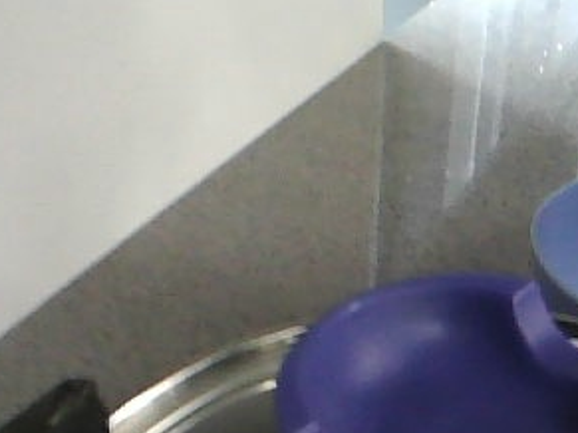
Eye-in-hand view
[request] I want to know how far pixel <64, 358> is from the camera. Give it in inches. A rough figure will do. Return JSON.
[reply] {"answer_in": 17}
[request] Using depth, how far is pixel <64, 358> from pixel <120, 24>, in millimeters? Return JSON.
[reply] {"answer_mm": 156}
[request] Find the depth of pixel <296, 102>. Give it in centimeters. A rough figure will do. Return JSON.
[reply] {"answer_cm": 66}
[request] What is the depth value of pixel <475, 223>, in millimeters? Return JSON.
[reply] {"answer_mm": 541}
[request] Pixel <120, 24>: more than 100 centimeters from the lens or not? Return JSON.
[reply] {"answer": false}
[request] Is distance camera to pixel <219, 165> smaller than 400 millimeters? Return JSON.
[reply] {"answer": false}
